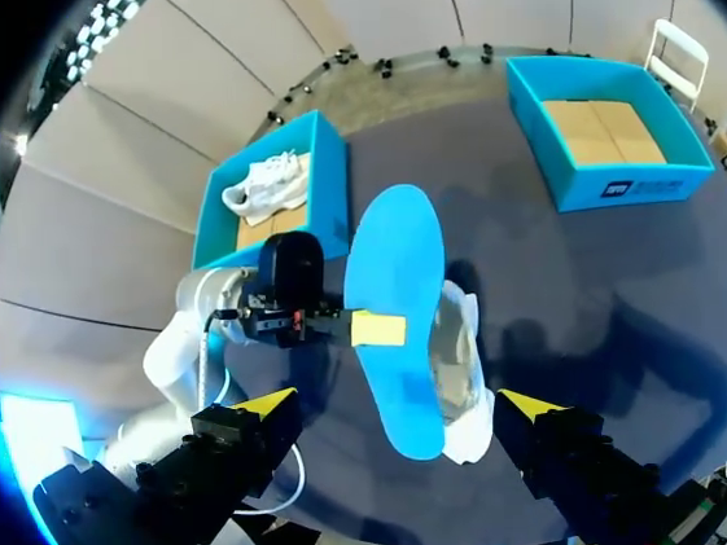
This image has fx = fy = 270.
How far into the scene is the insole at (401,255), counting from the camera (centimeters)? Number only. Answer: 21.7
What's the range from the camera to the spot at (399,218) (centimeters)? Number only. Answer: 22.5
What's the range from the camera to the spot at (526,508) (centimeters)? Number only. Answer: 27.7
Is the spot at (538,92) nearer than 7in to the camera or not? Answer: No
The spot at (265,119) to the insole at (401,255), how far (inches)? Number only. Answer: 102.5
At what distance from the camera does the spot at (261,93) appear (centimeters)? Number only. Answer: 195.8
